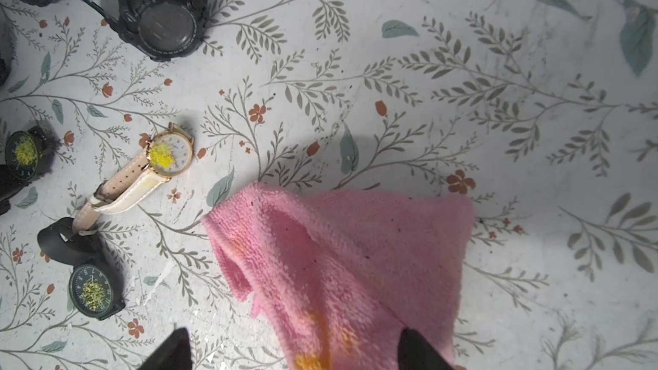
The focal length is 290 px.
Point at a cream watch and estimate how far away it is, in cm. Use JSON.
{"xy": [165, 159], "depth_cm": 20.1}
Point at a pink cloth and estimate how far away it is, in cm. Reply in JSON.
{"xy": [324, 251], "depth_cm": 14.0}
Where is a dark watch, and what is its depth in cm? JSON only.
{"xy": [160, 22], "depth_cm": 19.0}
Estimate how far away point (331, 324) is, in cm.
12.6
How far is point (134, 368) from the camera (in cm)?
22.2
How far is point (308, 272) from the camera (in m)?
0.14
